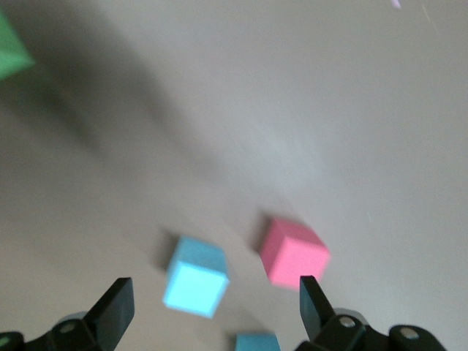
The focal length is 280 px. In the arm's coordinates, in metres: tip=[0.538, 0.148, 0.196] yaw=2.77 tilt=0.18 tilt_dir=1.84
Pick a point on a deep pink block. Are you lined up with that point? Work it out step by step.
Deep pink block: pixel (293, 252)
Going straight down, the gripper lands at: (207, 183)
Offset right in the image ≈ 0.097 m
Offset up in the image ≈ -0.076 m
Image right, in the arm's axes = (cos(yaw), sin(yaw)) = (cos(2.77), sin(2.77)) = (-0.932, 0.363)
Image up, in the arm's axes = (-sin(yaw), cos(yaw)) = (-0.363, -0.932)
Move = offset right × image right + offset up × image up = 0.097 × (-0.932, 0.363) + (-0.076) × (-0.363, -0.932) = (-0.063, 0.106) m
Goal = tip + move = (0.538, 0.148) + (-0.063, 0.106) = (0.475, 0.254) m
Distance to move = √((-0.063)² + 0.106²) = 0.123 m
Lined up (within 0.02 m)? 0.123 ≥ 0.02, so no
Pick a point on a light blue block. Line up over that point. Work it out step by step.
Light blue block: pixel (197, 270)
Going straight down, the gripper lands at: (207, 183)
Offset right in the image ≈ -0.017 m
Offset up in the image ≈ -0.087 m
Image right, in the arm's axes = (cos(yaw), sin(yaw)) = (cos(2.77), sin(2.77)) = (-0.932, 0.363)
Image up, in the arm's axes = (-sin(yaw), cos(yaw)) = (-0.363, -0.932)
Move = offset right × image right + offset up × image up = -0.017 × (-0.932, 0.363) + (-0.087) × (-0.363, -0.932) = (0.047, 0.075) m
Goal = tip + move = (0.538, 0.148) + (0.047, 0.075) = (0.585, 0.223) m
Distance to move = √(0.047² + 0.075²) = 0.089 m
Lined up before the move (within 0.02 m)? 0.089 ≥ 0.02, so no
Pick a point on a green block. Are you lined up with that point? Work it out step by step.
Green block: pixel (15, 58)
Going straight down, the gripper lands at: (207, 183)
Offset right in the image ≈ -0.161 m
Offset up in the image ≈ 0.138 m
Image right, in the arm's axes = (cos(yaw), sin(yaw)) = (cos(2.77), sin(2.77)) = (-0.932, 0.363)
Image up, in the arm's axes = (-sin(yaw), cos(yaw)) = (-0.363, -0.932)
Move = offset right × image right + offset up × image up = -0.161 × (-0.932, 0.363) + 0.138 × (-0.363, -0.932) = (0.100, -0.187) m
Goal = tip + move = (0.538, 0.148) + (0.100, -0.187) = (0.638, -0.039) m
Distance to move = √(0.100² + (-0.187)²) = 0.212 m
Lined up (within 0.02 m)? 0.212 ≥ 0.02, so no
